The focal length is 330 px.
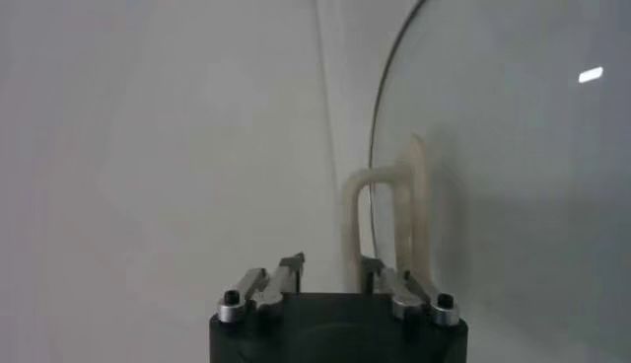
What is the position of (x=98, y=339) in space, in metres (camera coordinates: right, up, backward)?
(-0.309, -0.221, -0.452)

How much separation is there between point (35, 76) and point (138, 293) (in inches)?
13.51

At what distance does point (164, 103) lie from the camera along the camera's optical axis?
0.486 metres

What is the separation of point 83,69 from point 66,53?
3.2 cm

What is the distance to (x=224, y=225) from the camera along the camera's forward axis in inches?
19.26

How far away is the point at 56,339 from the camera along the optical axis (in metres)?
0.444

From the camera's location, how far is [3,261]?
0.439m

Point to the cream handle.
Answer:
[353,213]

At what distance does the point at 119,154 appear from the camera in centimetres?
47.1

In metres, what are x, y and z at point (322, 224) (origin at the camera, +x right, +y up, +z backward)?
(0.009, -0.065, -0.511)

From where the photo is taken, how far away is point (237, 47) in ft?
1.668

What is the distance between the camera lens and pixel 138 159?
47.5 cm

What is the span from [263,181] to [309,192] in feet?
0.238

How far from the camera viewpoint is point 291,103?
0.516 metres

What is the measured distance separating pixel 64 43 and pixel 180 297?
40.6 cm
